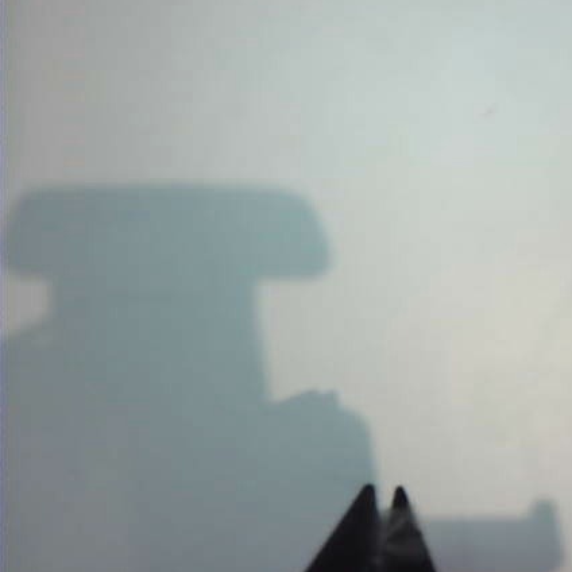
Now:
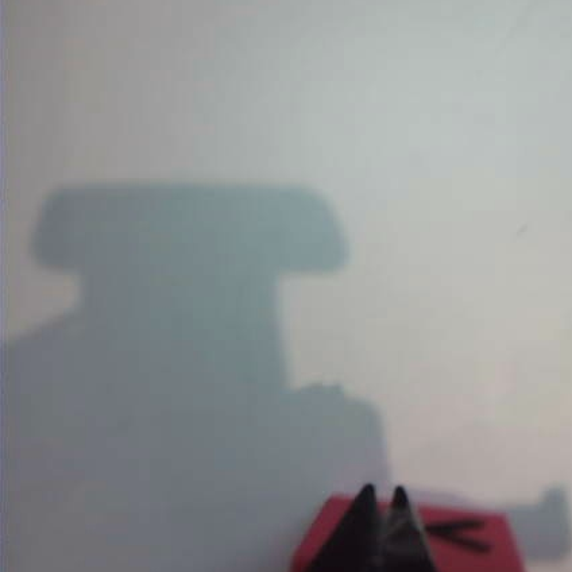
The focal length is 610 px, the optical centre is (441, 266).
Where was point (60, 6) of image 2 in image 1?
out of view
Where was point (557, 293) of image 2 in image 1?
[519, 173]
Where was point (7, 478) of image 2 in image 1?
out of view
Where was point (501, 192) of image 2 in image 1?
[463, 71]
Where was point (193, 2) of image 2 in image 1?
out of view
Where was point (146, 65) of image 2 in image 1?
out of view
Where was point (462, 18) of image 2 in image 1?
out of view
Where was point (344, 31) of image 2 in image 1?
out of view
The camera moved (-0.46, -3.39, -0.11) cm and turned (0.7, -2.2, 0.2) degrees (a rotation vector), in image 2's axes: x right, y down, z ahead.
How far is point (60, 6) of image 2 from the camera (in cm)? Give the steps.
In image 1: out of view, so can't triangulate
Depth: about 19.1 cm
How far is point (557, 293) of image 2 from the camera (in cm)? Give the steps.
In image 1: (519, 173)
Lens distortion: small
Without the rotation = (519, 173) rotated by (-0.7, 2.2, -0.2) degrees = (542, 180)
Disparity in y = 180 - 293 = -113 px
Pixels from centre = 180 - 266 = -86 px
Depth = (focal length * move down - pixels from centre * move ahead) / disparity = (610 * (-3.39) - (-86) * (-0.11)) / (-113) = (-2067.9 - 9.46) / (-113) = -2077.36 / (-113) = 18.4 cm
